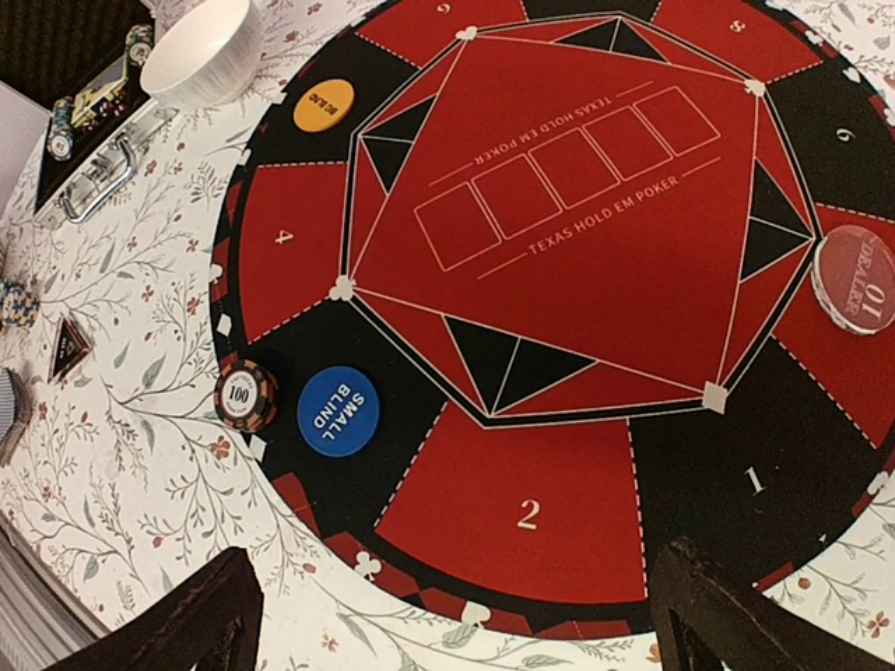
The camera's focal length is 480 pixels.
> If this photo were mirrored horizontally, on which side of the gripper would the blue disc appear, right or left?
right
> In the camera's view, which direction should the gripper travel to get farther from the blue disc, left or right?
right
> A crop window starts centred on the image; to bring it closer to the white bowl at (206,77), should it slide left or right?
left
